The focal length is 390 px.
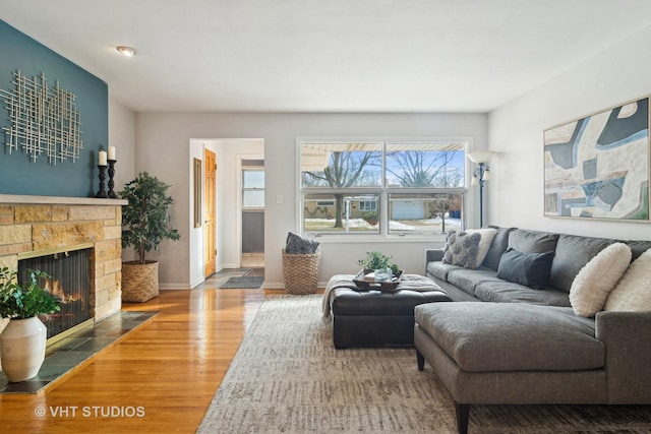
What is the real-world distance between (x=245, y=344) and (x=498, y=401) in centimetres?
195

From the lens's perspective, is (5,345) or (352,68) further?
(352,68)

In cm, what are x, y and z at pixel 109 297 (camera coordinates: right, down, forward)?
(-220, 82, 397)

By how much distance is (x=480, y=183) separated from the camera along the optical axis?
5348 mm

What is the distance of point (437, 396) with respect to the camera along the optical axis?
222cm

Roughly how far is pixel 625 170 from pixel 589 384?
1.90 metres

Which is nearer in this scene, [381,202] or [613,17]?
[613,17]

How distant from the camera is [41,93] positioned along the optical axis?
10.1ft

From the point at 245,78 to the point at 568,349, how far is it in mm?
3471

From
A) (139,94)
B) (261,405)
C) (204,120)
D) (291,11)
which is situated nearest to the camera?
(261,405)

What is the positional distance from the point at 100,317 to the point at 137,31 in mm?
2648

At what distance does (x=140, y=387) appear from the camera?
2389 mm

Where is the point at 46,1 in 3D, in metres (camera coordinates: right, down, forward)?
(-1.77, -1.37, 2.47)

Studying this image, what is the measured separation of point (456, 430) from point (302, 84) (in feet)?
11.2

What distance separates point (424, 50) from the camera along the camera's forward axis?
10.6ft

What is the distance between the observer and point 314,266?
499 centimetres

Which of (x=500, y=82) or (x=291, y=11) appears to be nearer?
(x=291, y=11)

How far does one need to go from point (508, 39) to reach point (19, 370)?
408 cm

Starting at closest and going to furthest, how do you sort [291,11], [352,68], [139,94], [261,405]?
[261,405] → [291,11] → [352,68] → [139,94]

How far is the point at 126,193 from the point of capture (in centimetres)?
465

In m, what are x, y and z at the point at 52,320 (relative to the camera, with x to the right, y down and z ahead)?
(-2.21, 0.84, 3.15)

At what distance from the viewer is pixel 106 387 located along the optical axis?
2395 millimetres

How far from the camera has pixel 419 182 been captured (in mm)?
5480
